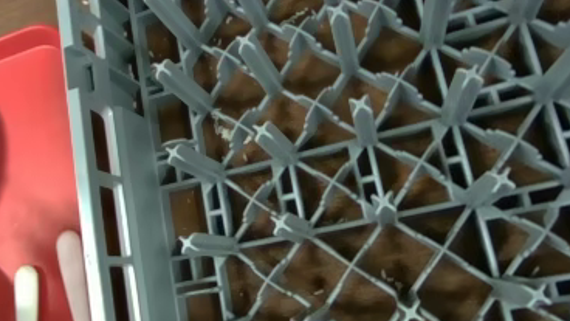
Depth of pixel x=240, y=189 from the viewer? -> 343 mm
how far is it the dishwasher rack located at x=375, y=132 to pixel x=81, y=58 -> 193 mm
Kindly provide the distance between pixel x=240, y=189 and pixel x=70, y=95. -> 127 mm
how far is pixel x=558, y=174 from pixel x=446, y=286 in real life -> 89 mm
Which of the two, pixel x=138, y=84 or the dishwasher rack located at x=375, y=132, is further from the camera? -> pixel x=138, y=84
